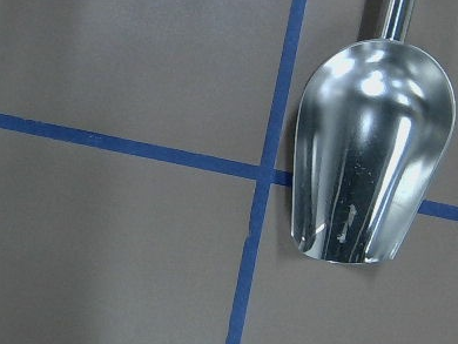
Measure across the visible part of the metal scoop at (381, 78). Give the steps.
True size ≈ 8.2 cm
Edge pixels: (332, 56), (454, 112)
Size in the image = √((454 - 332)² + (112 - 56)²) = 134 px
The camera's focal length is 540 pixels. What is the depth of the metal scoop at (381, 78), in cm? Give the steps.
Depth = focal length × true size / size in the image = 540 × 8.2 / 134 = 33.0 cm
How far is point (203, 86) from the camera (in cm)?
37.8
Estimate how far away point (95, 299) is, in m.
0.368
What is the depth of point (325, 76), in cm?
34.2
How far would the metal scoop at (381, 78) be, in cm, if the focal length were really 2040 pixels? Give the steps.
Depth = focal length × true size / size in the image = 2040 × 8.2 / 134 = 124.8 cm
